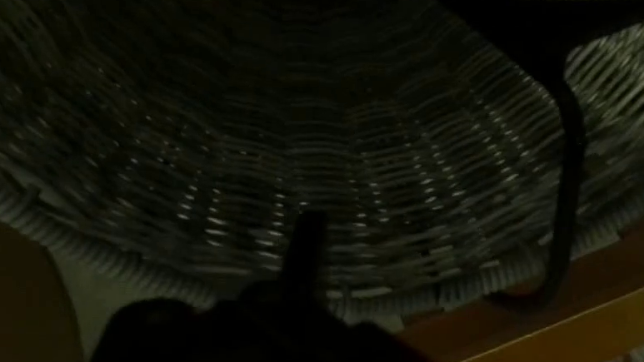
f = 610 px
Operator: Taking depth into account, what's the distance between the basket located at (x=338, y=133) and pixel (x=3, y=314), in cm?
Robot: Looks like 107.3 centimeters.
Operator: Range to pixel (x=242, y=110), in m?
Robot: It's 0.292 meters away.
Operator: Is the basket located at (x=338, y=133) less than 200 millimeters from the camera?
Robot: no
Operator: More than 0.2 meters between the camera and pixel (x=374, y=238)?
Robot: yes
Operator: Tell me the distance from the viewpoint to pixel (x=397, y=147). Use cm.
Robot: It's 28.3 centimeters away.
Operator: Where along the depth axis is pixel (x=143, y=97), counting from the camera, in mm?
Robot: Looks like 252 millimeters.
